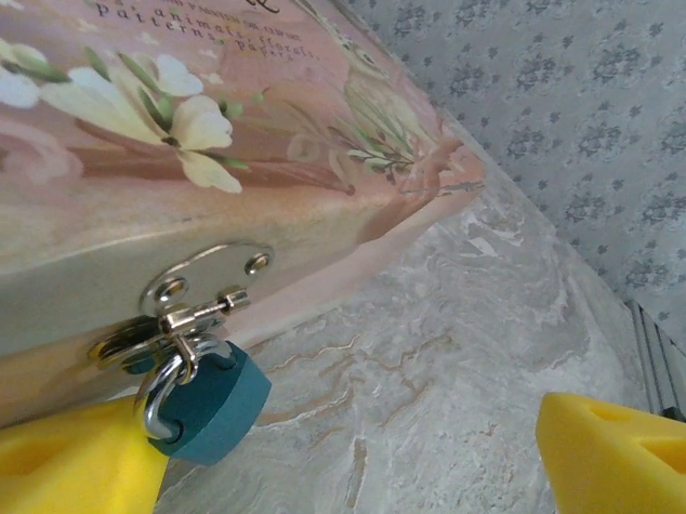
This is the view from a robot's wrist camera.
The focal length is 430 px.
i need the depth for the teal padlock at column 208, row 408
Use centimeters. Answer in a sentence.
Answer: In camera coordinates, the teal padlock at column 208, row 408 has a depth of 8.1 cm.
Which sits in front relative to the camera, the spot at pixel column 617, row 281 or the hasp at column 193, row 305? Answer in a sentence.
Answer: Out of the spot at pixel column 617, row 281 and the hasp at column 193, row 305, closest to the camera is the hasp at column 193, row 305.
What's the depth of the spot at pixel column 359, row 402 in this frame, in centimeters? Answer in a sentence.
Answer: Relative to the camera, the spot at pixel column 359, row 402 sits at a depth of 16.9 cm.
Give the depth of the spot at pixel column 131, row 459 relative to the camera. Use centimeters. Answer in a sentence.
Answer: The camera sees the spot at pixel column 131, row 459 at a depth of 7.9 cm.
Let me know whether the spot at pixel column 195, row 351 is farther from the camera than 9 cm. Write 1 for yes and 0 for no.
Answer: 0
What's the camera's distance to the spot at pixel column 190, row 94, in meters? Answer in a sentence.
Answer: The range from the camera to the spot at pixel column 190, row 94 is 0.073 m.
